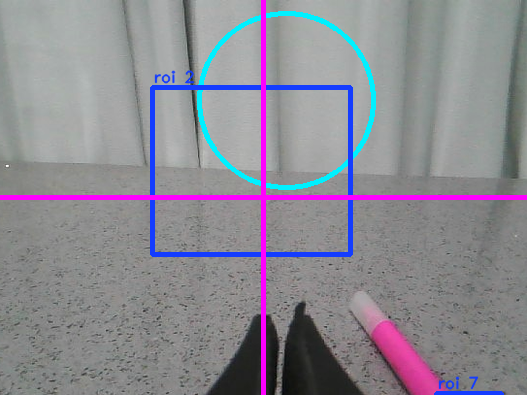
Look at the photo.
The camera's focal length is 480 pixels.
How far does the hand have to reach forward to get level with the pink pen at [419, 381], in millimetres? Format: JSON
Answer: {"value_mm": 97}
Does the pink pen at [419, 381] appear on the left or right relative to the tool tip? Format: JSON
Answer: {"value": "right"}
